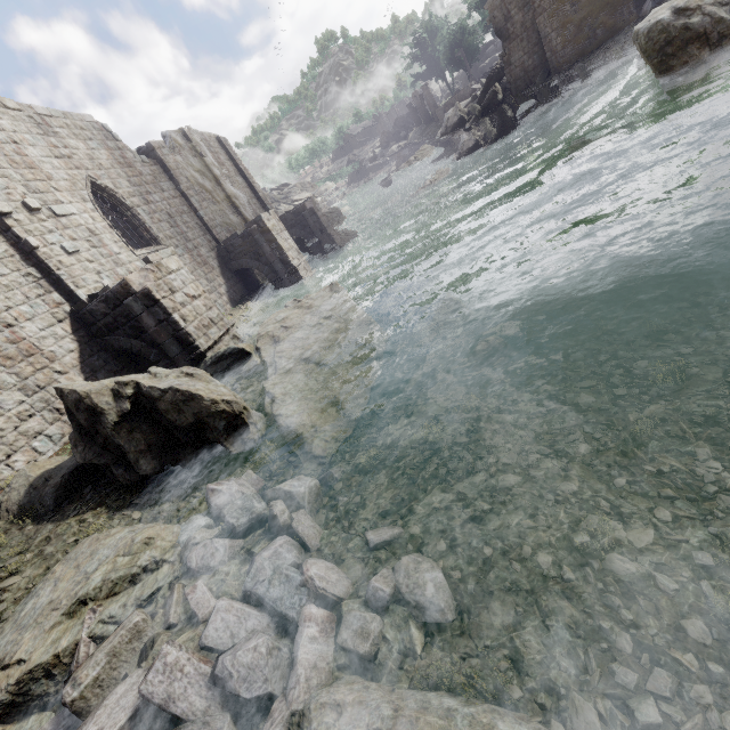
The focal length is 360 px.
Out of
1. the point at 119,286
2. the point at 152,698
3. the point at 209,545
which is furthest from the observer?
the point at 119,286

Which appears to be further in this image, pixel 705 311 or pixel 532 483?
pixel 705 311

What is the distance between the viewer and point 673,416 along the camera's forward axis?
4.18 m

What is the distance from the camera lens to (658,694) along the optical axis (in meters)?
2.48

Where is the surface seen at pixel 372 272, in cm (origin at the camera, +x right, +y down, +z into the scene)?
(31, -388, 1525)

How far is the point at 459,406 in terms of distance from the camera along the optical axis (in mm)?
5820

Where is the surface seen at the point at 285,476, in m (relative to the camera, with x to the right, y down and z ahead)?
(-1.30, 1.82, 5.98)

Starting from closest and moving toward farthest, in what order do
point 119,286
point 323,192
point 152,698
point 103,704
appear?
1. point 152,698
2. point 103,704
3. point 119,286
4. point 323,192

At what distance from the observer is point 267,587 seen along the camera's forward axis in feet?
12.8

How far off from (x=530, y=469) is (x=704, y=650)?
6.51ft

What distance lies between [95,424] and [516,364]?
25.3 feet

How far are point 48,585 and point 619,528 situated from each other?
24.3 feet

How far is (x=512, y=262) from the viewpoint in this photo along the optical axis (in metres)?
9.84

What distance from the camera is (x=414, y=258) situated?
1459cm

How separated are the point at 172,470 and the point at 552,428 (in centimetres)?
681

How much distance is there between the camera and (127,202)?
15359 mm

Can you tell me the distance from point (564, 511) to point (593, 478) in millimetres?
533

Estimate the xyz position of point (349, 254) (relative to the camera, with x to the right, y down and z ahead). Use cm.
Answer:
(-78, -558, 1850)

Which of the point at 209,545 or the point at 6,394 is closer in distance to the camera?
the point at 209,545

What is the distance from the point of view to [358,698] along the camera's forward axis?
9.27 feet

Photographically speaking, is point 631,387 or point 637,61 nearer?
point 631,387

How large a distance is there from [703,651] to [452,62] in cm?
7261

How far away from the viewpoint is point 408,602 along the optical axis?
141 inches
